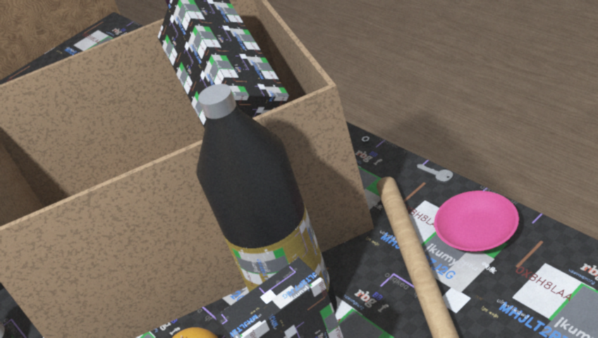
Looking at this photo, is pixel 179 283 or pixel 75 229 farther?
pixel 179 283

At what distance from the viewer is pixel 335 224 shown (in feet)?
2.974

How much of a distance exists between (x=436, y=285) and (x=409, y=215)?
120mm

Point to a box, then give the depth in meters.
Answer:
[218, 55], 0.847 meters

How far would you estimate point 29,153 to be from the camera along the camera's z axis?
1.044 metres

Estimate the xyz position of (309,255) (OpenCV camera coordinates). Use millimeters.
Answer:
(11, 89, 776)

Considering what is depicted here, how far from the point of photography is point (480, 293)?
82.2 cm

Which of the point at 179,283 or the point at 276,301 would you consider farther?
the point at 179,283

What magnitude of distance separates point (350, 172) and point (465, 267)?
0.168m

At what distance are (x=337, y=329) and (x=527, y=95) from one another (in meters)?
1.739

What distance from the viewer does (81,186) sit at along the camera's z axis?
1.101 metres

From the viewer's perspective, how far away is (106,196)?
77.2cm

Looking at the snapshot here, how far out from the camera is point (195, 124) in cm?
111.0

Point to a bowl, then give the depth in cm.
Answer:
(476, 221), 89.6 cm

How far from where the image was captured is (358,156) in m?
1.042

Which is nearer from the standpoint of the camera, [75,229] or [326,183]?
[75,229]

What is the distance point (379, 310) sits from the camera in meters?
0.839

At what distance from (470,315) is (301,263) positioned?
9.19 inches

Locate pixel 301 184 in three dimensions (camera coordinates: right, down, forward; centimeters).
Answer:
(0.3, 1.7, 85.3)
